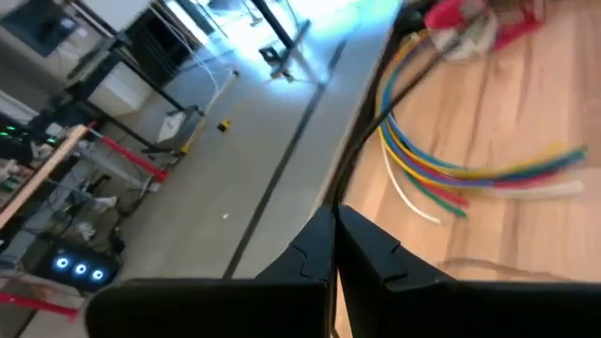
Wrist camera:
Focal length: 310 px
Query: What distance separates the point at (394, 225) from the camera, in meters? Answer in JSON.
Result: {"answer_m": 0.34}
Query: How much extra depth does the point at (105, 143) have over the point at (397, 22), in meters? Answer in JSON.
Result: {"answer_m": 2.03}
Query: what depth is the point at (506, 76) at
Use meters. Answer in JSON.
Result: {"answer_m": 0.37}
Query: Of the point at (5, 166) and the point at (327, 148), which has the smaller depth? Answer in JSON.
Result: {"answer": "point at (327, 148)"}
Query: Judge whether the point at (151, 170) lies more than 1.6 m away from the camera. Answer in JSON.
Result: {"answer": true}
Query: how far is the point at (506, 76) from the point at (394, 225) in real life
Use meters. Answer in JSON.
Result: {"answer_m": 0.24}
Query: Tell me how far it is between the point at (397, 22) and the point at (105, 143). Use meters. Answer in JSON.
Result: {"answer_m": 2.75}
